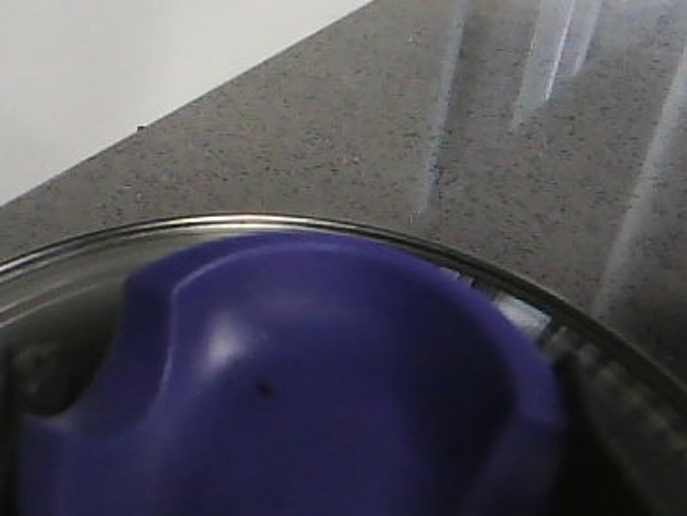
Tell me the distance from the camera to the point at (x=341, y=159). 19.2 inches
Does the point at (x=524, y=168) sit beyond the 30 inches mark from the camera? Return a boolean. false
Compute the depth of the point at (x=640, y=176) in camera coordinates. 20.0 inches
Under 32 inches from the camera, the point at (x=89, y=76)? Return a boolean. true
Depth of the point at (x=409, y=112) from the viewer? 20.9 inches
